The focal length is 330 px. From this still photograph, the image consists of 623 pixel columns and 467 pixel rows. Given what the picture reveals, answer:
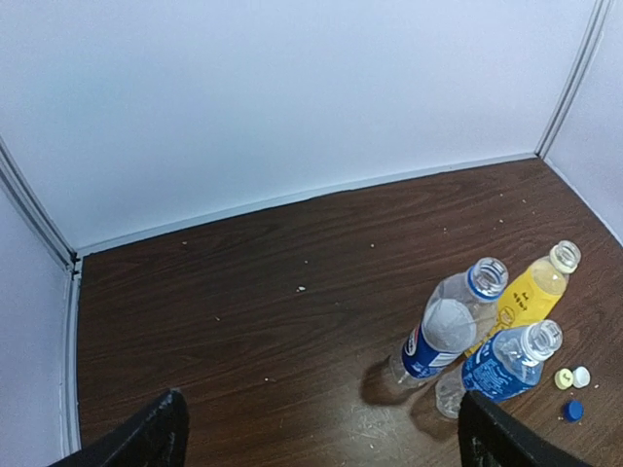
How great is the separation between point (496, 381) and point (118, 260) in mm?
562

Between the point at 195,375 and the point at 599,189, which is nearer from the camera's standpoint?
the point at 195,375

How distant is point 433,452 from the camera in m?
0.324

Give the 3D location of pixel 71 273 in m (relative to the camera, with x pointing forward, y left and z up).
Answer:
(0.472, 0.448, -0.054)

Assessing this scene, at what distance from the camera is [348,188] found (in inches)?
24.15

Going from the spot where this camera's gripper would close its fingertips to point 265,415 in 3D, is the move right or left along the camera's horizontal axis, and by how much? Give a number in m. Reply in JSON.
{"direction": "left", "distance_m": 0.067}

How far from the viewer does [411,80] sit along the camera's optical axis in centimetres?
49.9

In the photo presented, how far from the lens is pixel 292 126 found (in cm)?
49.8

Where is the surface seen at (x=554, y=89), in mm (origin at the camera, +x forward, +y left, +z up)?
(615, -588, 389)

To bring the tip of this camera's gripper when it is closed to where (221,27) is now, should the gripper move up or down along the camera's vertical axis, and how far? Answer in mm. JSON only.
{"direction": "up", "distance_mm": 329}

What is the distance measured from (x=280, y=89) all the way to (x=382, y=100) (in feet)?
0.581

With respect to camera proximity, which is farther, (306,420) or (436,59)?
(436,59)

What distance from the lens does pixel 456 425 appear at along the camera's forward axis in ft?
1.129

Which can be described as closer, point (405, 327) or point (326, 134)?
point (405, 327)

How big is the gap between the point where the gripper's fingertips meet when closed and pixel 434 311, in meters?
0.191

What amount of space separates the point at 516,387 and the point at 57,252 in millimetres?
697

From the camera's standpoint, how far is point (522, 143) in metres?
0.732

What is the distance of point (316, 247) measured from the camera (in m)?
0.519

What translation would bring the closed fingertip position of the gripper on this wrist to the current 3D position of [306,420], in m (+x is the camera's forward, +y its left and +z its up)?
(0.257, 0.018, -0.157)

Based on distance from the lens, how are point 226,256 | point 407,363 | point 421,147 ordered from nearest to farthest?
point 407,363 < point 226,256 < point 421,147

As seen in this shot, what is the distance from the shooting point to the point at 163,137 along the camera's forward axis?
0.428 m

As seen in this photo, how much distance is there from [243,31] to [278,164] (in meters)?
0.236

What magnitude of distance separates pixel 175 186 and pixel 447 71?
0.513 m

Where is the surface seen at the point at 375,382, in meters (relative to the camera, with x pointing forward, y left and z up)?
(0.383, -0.069, -0.175)

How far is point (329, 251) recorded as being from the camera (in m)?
0.514

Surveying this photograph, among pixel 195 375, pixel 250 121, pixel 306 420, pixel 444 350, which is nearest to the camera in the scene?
pixel 444 350

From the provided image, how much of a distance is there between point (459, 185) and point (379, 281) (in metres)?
0.316
